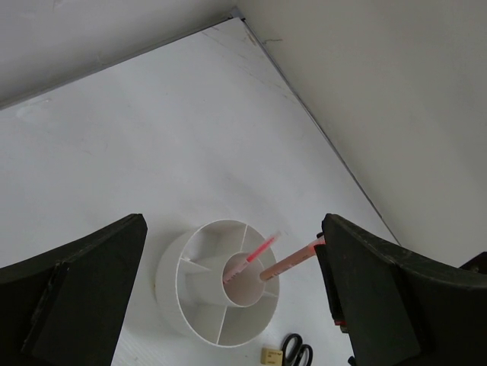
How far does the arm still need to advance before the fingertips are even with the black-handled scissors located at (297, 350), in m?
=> I'd say 0.017 meters.
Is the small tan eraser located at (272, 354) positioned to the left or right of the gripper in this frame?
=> The small tan eraser located at (272, 354)? right.
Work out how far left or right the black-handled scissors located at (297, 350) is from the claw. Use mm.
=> Estimate: 91 millimeters to the right.
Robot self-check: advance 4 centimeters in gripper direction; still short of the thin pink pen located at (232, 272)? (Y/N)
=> Y
